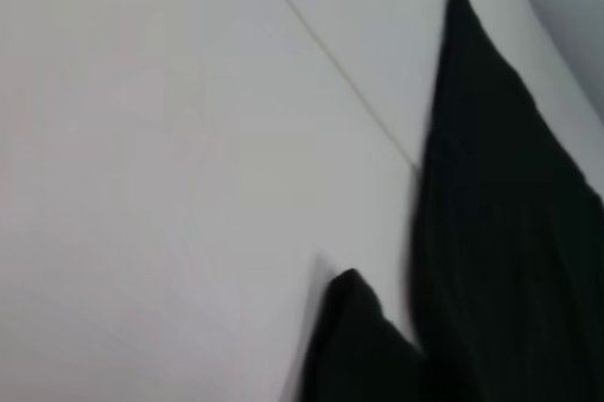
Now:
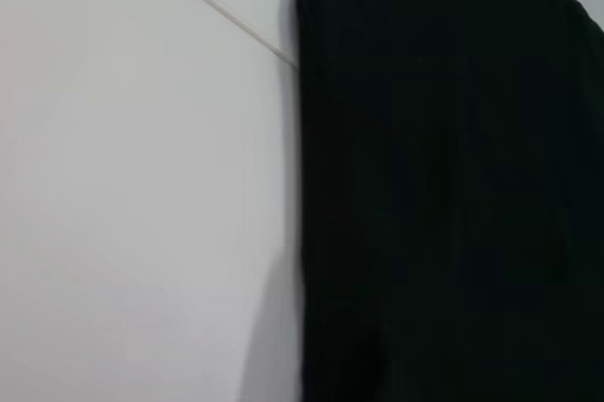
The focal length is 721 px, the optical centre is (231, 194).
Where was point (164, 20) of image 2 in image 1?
[350, 118]
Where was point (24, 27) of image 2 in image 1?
[279, 98]
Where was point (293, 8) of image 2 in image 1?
[420, 135]
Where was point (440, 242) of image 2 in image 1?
[513, 344]
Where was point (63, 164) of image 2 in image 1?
[300, 202]
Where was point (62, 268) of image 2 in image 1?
[301, 276]
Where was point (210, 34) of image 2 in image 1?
[375, 138]
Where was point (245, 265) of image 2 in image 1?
[396, 316]
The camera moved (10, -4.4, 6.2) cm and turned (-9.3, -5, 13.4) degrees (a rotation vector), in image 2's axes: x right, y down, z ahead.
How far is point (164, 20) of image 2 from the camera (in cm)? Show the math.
In image 1: (350, 118)
Lens distortion: small
With the camera's turn undone = (350, 118) rotated by (9.3, 5, -13.4) degrees = (384, -40)
Disparity in x = 384 - 164 = 220 px
Pixels from centre = 384 - 231 = 153 px
Depth = (focal length × move right - pixels from centre × move ahead) / disparity = (721 × 10 - 153 × 6.2) / 220 = (7210 - 948.6) / 220 = 6261.4 / 220 = 28.5 cm
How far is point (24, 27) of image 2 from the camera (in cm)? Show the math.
In image 1: (279, 98)
Lens distortion: small
With the camera's turn undone = (279, 98) rotated by (9.3, 5, -13.4) degrees = (306, -42)
Disparity in x = 306 - 24 = 282 px
Pixels from centre = 306 - 231 = 75 px
Depth = (focal length × move right - pixels from centre × move ahead) / disparity = (721 × 10 - 75 × 6.2) / 282 = (7210 - 465) / 282 = 6745 / 282 = 23.9 cm
